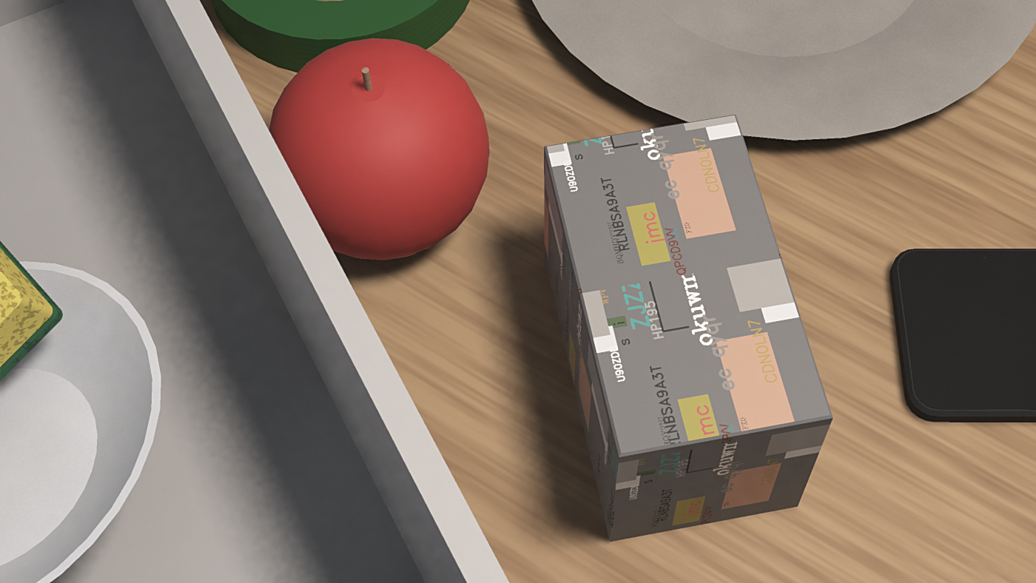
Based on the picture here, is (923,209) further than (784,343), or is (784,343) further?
(923,209)

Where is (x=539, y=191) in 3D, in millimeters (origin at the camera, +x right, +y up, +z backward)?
(8, 39, -592)

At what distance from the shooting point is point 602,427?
0.484m

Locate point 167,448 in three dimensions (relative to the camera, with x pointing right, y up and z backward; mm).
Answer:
(-124, -56, -538)

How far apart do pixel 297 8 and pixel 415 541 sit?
23.7cm

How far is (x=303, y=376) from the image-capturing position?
1.808 ft

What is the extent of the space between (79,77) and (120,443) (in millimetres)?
189

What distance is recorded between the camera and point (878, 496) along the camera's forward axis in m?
0.528

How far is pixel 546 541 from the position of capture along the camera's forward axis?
52.2 cm

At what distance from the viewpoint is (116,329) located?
0.516 meters

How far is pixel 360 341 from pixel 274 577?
0.127 metres

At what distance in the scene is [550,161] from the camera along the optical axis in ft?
1.666

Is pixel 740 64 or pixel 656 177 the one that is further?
pixel 740 64

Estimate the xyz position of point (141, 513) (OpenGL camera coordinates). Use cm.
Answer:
(-13.0, -7.7, -52.6)

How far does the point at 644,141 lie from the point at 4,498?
0.244 m

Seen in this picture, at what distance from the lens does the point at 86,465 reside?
506 millimetres

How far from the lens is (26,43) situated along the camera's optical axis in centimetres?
62.8

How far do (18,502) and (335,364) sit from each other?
12.1 cm

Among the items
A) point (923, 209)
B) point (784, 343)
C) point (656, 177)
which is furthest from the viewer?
point (923, 209)

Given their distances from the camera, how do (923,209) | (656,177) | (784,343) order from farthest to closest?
(923,209)
(656,177)
(784,343)

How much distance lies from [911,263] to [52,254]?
1.060 ft

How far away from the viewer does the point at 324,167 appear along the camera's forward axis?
522 millimetres
